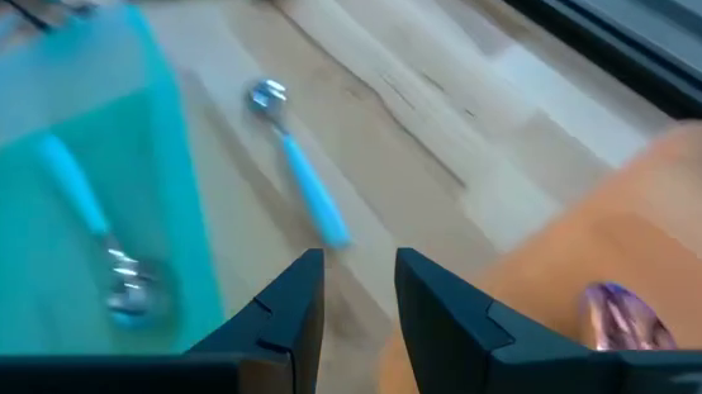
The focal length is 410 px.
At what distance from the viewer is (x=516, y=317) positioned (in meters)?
0.071

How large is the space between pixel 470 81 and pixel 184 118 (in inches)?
8.57

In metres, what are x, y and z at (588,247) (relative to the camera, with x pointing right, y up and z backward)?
(0.132, -0.028, -0.236)

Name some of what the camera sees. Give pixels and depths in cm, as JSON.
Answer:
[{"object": "orange tray", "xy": [617, 216], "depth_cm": 24.1}, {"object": "purple spoon", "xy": [617, 311], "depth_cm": 19.3}]

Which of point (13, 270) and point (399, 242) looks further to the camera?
point (13, 270)

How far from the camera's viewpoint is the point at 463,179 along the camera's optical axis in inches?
10.42

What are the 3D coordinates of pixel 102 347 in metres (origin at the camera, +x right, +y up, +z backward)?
(-0.154, -0.093, -0.245)

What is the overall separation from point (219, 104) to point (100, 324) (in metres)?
0.178

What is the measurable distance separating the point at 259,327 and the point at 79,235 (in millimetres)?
284

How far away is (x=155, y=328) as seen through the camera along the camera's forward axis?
0.808 ft

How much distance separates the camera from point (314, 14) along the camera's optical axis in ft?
1.149

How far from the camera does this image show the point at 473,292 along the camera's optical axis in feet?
0.266

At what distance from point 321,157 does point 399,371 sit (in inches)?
5.70

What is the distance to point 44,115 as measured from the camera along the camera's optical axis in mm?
342

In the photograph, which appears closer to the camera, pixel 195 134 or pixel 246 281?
pixel 246 281

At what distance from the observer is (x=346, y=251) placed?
25.4 centimetres

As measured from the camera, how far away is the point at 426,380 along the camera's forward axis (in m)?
0.085

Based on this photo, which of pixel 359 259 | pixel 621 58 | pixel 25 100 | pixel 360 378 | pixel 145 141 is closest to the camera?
pixel 360 378
